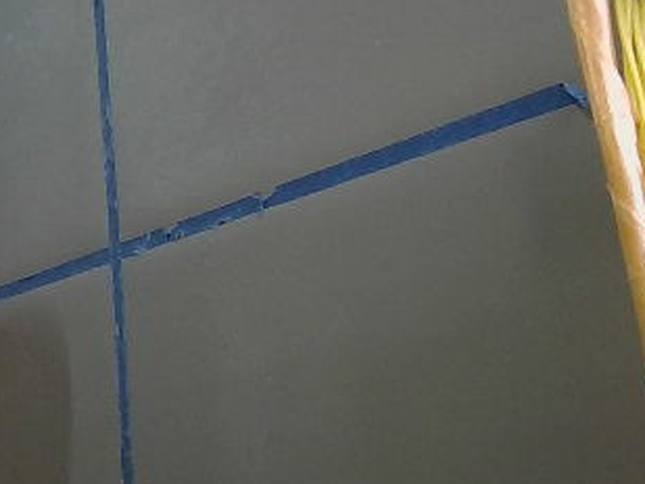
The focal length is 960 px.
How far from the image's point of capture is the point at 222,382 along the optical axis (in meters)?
0.509

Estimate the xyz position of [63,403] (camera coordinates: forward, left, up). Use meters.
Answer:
(0.608, 0.157, -0.098)

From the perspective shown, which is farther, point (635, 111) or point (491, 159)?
point (491, 159)

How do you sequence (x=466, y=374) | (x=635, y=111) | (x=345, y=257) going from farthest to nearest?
1. (x=345, y=257)
2. (x=466, y=374)
3. (x=635, y=111)

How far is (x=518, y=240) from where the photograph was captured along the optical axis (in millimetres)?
390

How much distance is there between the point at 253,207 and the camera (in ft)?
1.648

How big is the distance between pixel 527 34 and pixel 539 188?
0.216 feet

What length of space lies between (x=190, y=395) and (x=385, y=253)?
0.498 ft

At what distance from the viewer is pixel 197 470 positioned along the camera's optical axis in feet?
1.696

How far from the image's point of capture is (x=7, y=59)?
68.9cm

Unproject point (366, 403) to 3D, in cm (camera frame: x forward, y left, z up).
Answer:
(44.0, -2.0, -7.3)

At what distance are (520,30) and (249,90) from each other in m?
0.167

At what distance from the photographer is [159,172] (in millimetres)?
559

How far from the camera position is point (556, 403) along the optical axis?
1.225 ft

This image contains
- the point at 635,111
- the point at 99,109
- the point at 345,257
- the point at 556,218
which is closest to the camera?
the point at 635,111

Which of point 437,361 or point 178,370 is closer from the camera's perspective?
point 437,361

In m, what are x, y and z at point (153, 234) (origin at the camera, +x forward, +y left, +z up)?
(0.558, 0.096, 0.004)

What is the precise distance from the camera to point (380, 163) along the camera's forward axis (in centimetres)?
44.4

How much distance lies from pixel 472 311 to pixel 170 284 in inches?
8.02

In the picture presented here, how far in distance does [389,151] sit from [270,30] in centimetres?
11.0

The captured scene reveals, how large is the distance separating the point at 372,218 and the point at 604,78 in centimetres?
17.2

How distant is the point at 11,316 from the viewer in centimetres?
65.9

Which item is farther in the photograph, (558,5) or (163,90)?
(163,90)
